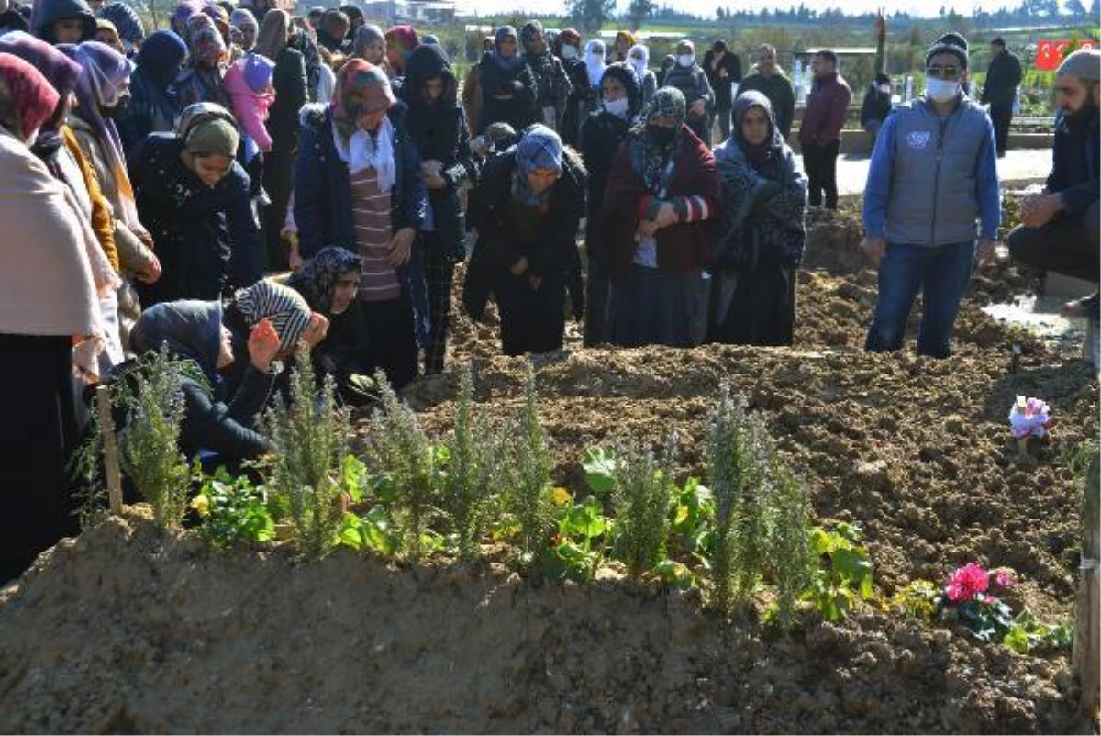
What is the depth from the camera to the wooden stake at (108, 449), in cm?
395.7
